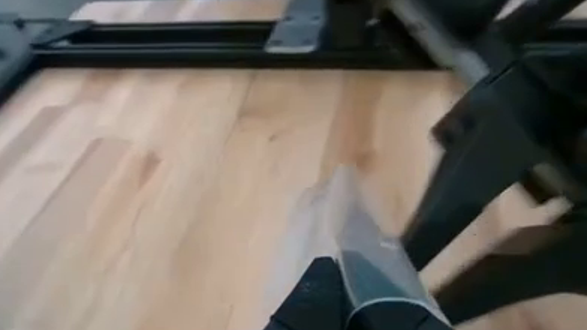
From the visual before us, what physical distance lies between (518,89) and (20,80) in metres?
0.545

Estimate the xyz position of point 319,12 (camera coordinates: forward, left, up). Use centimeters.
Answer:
(55.4, -2.9, 16.9)

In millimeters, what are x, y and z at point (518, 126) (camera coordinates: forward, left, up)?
(151, -69, 12)

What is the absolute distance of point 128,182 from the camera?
401mm

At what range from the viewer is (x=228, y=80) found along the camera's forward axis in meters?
0.510

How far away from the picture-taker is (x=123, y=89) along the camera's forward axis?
0.519m

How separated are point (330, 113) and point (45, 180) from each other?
256 millimetres

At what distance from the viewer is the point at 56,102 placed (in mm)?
512

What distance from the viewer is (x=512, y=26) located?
44.7cm

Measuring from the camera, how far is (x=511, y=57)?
0.174 m

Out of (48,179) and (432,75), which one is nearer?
(48,179)

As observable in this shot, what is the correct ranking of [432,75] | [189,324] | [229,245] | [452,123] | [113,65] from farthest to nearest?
[113,65], [432,75], [229,245], [189,324], [452,123]

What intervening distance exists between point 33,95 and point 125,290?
0.318m

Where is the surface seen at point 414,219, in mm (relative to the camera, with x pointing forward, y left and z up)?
(169, -42, -19)

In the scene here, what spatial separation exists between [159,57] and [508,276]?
0.470m

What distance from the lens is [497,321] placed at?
0.274 metres

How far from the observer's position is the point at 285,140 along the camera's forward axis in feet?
1.385

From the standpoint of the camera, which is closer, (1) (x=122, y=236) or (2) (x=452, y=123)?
(2) (x=452, y=123)

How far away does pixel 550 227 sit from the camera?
16.2 centimetres

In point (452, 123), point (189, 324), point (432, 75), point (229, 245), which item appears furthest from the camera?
point (432, 75)

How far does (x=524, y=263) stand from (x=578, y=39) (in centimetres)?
40.8

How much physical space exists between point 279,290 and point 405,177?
5.31 inches

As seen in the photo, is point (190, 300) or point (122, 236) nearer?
point (190, 300)
